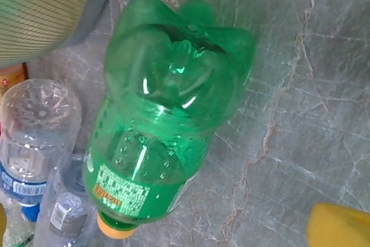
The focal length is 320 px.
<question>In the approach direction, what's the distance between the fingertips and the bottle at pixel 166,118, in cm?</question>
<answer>3.5 cm</answer>
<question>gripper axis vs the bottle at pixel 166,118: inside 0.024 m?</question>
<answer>Yes</answer>
